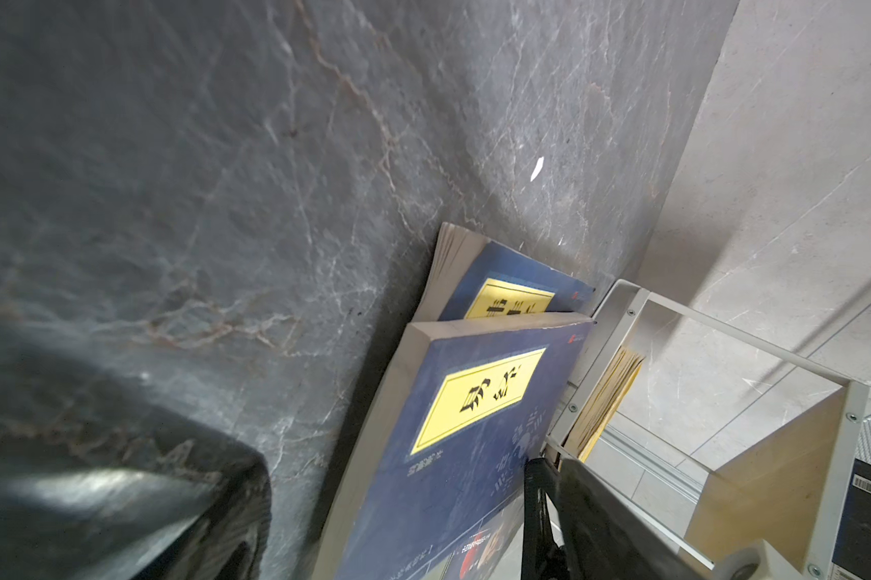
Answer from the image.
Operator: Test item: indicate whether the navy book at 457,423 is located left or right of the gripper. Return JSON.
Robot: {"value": "right"}
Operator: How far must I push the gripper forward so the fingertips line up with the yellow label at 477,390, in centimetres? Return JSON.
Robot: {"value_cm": 3.9}
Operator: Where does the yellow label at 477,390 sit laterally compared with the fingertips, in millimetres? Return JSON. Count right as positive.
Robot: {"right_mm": 24}
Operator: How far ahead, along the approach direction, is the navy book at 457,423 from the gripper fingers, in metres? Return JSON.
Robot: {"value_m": 0.033}
